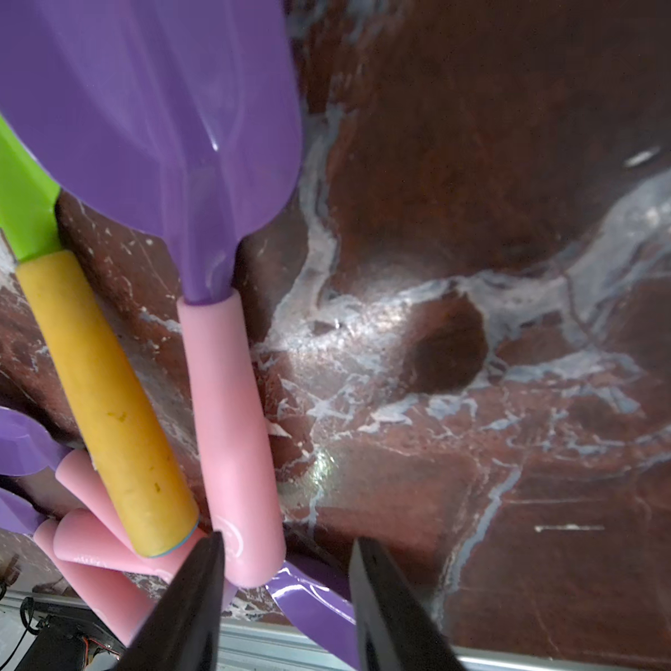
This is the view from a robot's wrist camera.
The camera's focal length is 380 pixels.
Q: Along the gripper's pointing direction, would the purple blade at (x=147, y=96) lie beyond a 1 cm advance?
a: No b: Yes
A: b: Yes
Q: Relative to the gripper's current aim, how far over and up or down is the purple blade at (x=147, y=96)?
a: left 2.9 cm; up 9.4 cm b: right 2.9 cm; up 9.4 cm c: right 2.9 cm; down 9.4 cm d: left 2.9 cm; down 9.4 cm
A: a: left 2.9 cm; up 9.4 cm
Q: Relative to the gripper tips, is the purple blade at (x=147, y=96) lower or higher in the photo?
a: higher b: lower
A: a: higher
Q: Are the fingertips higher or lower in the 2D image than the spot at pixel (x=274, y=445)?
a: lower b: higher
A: a: lower
